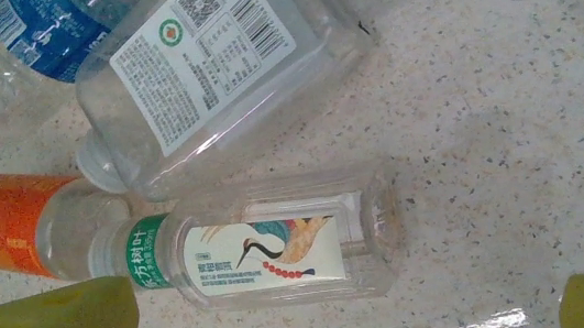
### Need to move the gripper away from the crane bottle at (273, 248) — which way sideways should it go?
[1] right [2] left
[1] right

### Which side of the flat bottle at (218, 50) are the gripper jaws on in the image, right or left?
[1] left [2] right
[2] right

### The orange bottle at (19, 226) doesn't move. Which way, right or left, does the crane bottle at (273, 248) need to travel in the image to reach it?
[1] right [2] left
[2] left

### Which vertical direction in the frame moves the gripper toward the flat bottle at (218, 50)?
[1] up [2] down
[1] up

### Image-space vertical direction needed to move the orange bottle at (19, 226) onto the flat bottle at (218, 50): up or down?
[1] up [2] down
[1] up

